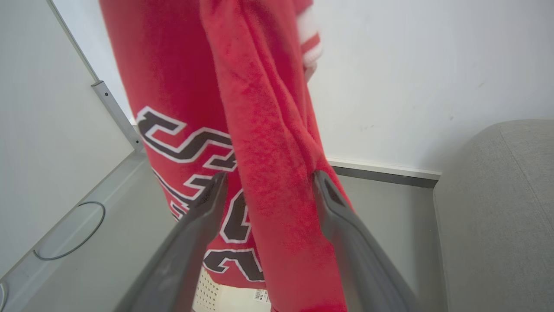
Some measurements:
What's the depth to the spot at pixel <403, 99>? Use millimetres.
525 millimetres
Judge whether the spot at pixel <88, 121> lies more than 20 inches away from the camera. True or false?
True
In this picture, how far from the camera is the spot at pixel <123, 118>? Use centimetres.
81.5 centimetres
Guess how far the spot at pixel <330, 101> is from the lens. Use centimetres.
59.4 centimetres
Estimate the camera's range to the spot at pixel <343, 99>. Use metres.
0.578 metres
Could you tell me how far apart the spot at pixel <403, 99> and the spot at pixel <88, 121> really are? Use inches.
39.6 inches
